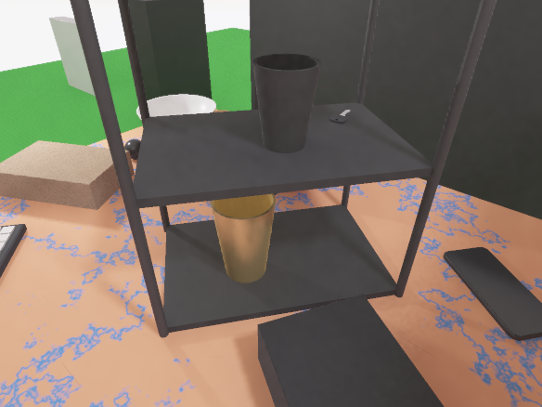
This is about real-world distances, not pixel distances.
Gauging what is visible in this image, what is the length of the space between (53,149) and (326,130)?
54.2 centimetres

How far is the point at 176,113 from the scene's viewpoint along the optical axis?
2.438 ft

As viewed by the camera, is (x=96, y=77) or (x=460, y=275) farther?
(x=460, y=275)

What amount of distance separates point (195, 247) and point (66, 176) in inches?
10.63

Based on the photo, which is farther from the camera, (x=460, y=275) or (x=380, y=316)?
(x=460, y=275)

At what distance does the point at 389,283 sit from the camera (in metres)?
0.48

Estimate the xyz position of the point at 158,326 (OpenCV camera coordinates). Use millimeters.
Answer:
(-126, 137, 407)

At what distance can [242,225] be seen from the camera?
0.41m

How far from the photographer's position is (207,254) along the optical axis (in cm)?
51.8

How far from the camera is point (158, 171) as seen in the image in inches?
13.98

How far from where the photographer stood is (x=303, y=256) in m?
0.52

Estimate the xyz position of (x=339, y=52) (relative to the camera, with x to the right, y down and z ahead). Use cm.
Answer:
(17.6, -38.9, 93.7)

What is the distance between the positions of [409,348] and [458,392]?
0.06m

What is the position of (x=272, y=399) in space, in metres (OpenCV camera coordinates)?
(0.001, 0.193, 0.362)

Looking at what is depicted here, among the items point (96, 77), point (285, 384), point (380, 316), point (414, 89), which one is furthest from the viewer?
point (414, 89)

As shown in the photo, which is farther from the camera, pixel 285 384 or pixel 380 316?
pixel 380 316

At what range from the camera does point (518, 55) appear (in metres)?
0.71

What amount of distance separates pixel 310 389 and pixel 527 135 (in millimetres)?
731

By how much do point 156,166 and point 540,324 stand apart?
469 millimetres

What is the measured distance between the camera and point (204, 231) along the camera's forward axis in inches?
21.98

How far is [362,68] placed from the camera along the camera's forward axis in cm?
49.0

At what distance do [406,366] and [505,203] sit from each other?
68.0 cm

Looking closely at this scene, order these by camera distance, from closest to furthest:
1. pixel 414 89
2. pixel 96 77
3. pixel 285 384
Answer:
pixel 96 77 → pixel 285 384 → pixel 414 89
